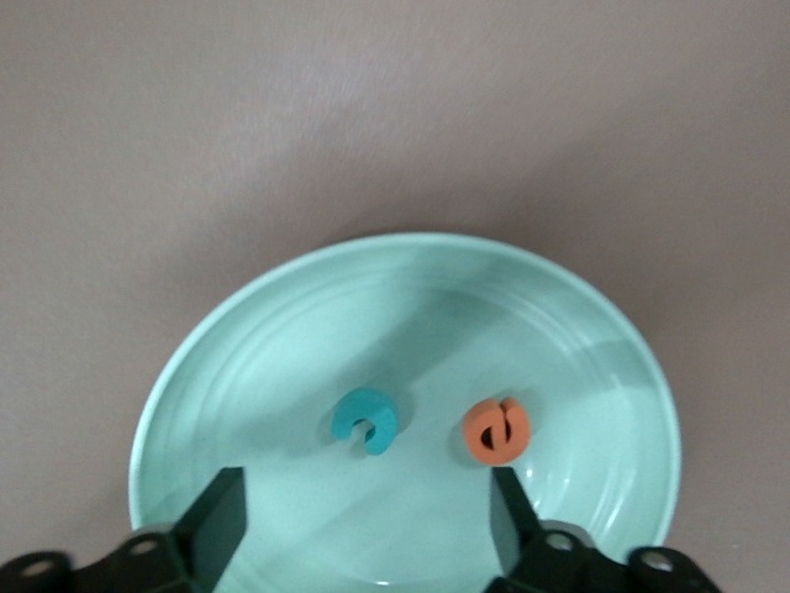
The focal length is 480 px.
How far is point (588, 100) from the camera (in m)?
0.17
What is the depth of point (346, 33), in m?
0.16
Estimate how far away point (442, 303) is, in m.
0.17
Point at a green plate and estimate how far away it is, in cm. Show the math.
Pixel: (247, 358)
Endpoints: (143, 413), (675, 413)
Size in the image = 675 - 143 = 532 px
Real size: about 18.4 cm
Distance from the camera = focal length * real size / size in the image = 480 * 18.4 / 532 = 16.6 cm
